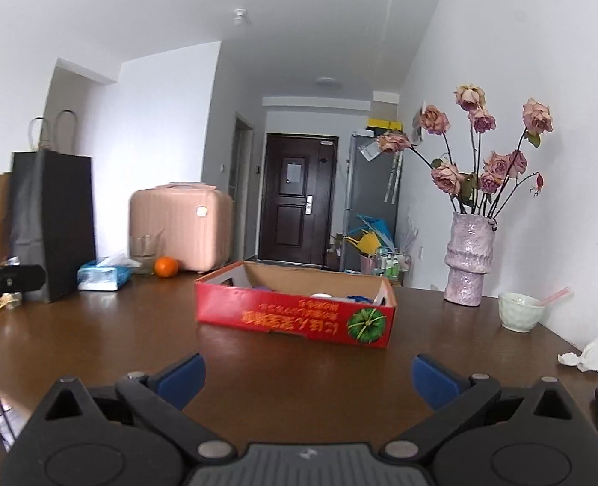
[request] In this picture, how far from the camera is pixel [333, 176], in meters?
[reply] 4.862 meters
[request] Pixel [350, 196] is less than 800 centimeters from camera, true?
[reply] Yes
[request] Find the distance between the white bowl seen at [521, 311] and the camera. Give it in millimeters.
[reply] 521 millimeters
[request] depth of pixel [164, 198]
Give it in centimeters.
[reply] 81.6 centimeters
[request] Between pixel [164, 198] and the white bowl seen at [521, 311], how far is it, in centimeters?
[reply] 90.5 centimeters
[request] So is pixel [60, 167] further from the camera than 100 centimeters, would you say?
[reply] No
